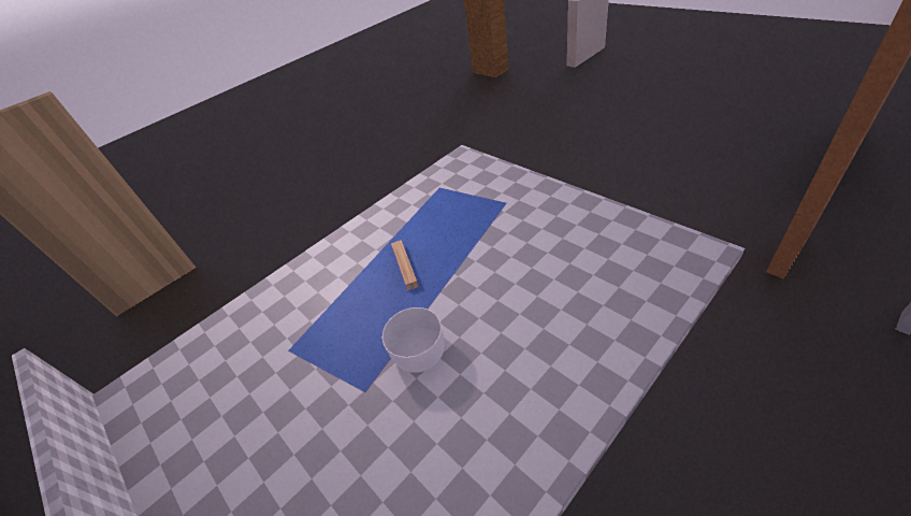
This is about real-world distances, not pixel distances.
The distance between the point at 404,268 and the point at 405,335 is 6.8 inches.
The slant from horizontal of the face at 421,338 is 0°.
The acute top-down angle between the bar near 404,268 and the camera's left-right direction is 71°.
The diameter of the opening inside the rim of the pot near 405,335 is 4.2 inches.
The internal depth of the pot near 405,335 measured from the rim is 2.2 inches.
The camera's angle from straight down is 46°.
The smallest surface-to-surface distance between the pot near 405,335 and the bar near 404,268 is 4.1 inches.
